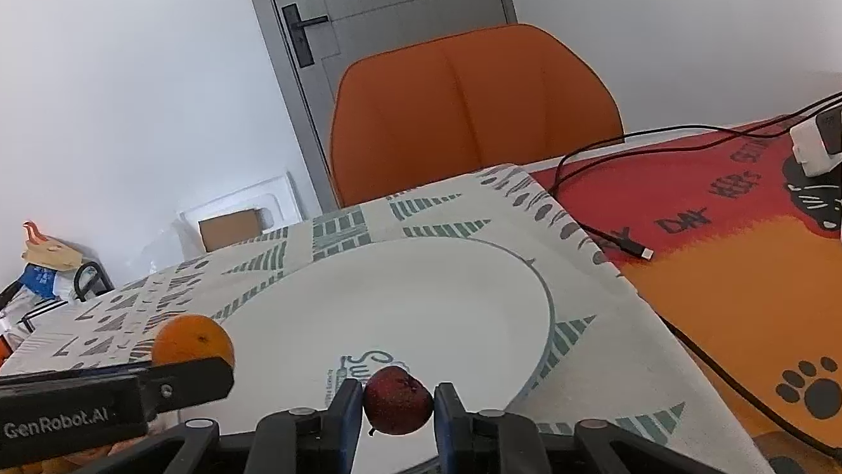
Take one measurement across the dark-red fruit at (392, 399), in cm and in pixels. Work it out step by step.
Actual size ≈ 1.9 cm
Edges: (374, 374), (416, 430)
Size in the image = √((416 − 374)² + (430 − 374)²) = 70 px
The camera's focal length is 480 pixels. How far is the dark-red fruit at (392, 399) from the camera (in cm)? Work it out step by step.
Distance from the camera = focal length × actual size ÷ size in the image = 480 × 1.9 ÷ 70 = 13.0 cm
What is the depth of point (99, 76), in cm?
140.8
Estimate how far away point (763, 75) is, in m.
0.546
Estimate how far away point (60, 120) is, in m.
1.448
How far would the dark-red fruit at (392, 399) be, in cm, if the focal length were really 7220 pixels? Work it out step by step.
Distance from the camera = focal length × actual size ÷ size in the image = 7220 × 1.9 ÷ 70 = 196.0 cm
